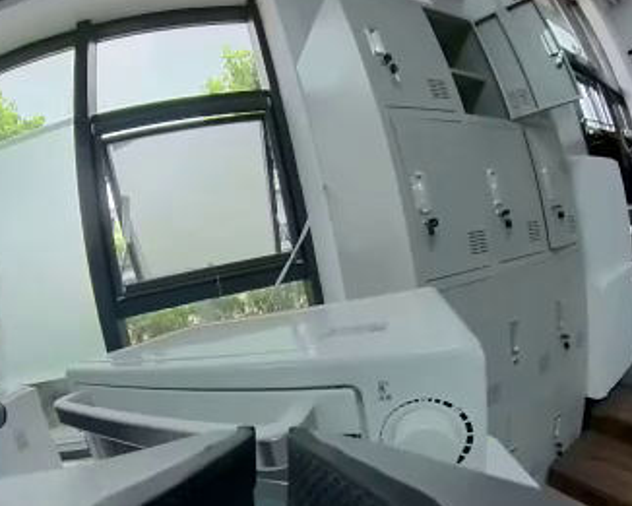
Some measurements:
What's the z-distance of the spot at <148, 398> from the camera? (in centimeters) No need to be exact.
~21 cm.
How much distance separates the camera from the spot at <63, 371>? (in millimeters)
~982 mm.
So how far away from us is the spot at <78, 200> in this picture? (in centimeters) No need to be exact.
~107 cm.
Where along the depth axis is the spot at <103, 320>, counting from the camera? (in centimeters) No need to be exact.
~100 cm.
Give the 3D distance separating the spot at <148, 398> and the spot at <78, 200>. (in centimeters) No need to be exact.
~131 cm.
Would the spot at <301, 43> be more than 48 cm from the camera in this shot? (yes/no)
Yes.
